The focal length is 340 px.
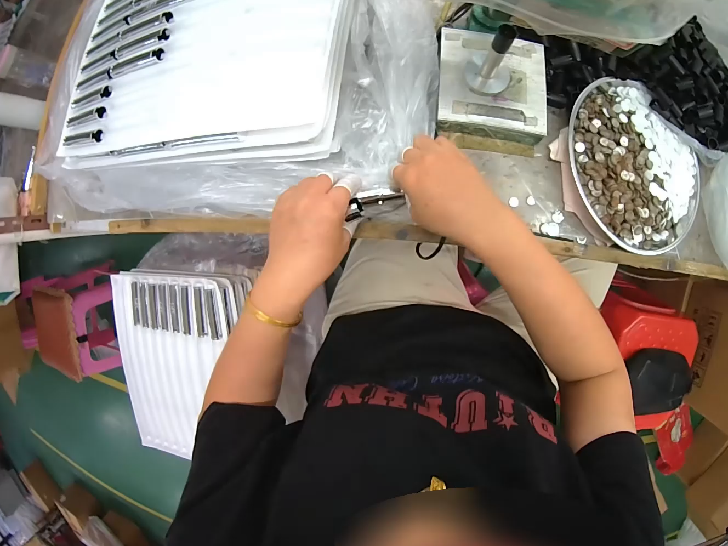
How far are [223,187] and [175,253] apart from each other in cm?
41.3

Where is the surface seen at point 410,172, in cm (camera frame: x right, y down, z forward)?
(4.1, -9.0, 29.2)

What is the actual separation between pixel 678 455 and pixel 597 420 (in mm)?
1422

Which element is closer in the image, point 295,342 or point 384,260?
point 384,260

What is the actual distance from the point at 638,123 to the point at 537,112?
0.150 metres

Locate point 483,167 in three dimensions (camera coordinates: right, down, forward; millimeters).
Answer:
(139, -124, 366)

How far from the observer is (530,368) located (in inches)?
14.46

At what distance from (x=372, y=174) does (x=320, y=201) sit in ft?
0.334

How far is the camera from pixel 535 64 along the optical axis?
11.55 inches

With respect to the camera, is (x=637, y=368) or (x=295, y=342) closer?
(x=637, y=368)

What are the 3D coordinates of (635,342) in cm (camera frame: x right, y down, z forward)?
(54.7, 13.7, 51.2)

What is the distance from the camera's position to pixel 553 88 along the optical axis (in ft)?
1.070

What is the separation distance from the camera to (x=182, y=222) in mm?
399

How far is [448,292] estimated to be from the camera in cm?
48.0

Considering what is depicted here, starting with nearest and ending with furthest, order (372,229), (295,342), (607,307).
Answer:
(372,229)
(607,307)
(295,342)

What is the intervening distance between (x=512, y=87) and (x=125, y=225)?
54.7 cm

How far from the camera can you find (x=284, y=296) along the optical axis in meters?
0.297

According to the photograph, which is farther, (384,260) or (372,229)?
(384,260)

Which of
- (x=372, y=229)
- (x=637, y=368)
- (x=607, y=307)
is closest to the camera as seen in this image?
(x=372, y=229)

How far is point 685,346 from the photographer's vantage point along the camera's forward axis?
1.570ft

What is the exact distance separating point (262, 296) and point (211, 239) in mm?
468

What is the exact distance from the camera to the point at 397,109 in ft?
1.098

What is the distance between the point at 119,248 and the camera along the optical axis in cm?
133.6
